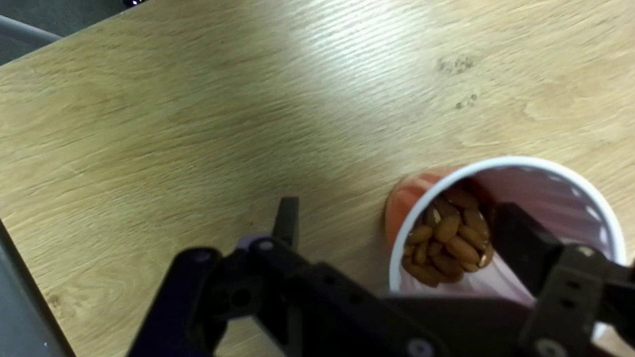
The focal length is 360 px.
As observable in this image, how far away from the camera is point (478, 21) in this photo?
0.841 feet

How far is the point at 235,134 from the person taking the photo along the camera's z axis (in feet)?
0.875

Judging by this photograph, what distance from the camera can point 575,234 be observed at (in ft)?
0.566

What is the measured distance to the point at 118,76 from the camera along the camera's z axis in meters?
0.259

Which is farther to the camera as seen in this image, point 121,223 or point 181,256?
point 121,223

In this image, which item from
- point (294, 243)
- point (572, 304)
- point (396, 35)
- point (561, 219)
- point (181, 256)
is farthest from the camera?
point (396, 35)

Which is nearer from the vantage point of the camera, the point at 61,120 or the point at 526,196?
the point at 526,196

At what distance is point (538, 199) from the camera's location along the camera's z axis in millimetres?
188

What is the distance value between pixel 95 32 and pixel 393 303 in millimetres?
275

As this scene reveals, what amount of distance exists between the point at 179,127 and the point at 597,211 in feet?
0.827

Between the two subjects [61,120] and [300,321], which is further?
[61,120]

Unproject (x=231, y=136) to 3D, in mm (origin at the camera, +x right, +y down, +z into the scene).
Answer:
(-65, -31, 267)

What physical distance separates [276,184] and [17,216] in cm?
19.7

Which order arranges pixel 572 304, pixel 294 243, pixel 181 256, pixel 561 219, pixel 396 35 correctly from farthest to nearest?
pixel 396 35, pixel 561 219, pixel 294 243, pixel 181 256, pixel 572 304

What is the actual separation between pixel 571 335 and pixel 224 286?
0.288 ft

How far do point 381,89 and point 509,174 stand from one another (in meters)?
0.108

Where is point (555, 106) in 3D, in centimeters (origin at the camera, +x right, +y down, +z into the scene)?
(17.0, -5.2, 26.4)

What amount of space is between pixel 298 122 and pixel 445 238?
0.129 metres

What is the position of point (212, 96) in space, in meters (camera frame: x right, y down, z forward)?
(-0.078, -0.059, 0.262)

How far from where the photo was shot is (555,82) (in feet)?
0.860

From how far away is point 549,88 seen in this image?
0.263m

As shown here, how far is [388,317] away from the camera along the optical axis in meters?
0.077

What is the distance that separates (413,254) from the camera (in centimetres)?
23.6
